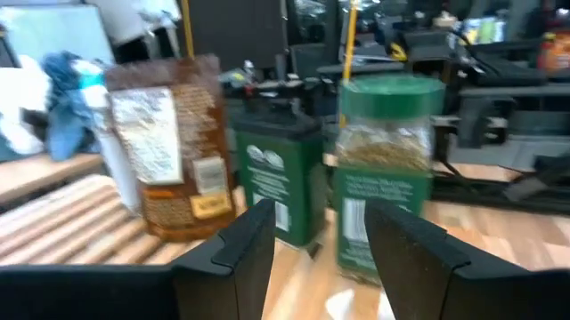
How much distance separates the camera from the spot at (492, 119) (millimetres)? 314
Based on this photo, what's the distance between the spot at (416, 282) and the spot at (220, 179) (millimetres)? 155
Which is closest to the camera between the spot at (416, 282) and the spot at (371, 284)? spot at (416, 282)
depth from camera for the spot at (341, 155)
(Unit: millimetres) 138
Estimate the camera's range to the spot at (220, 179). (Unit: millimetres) 201
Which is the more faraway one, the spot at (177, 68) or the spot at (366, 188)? spot at (177, 68)
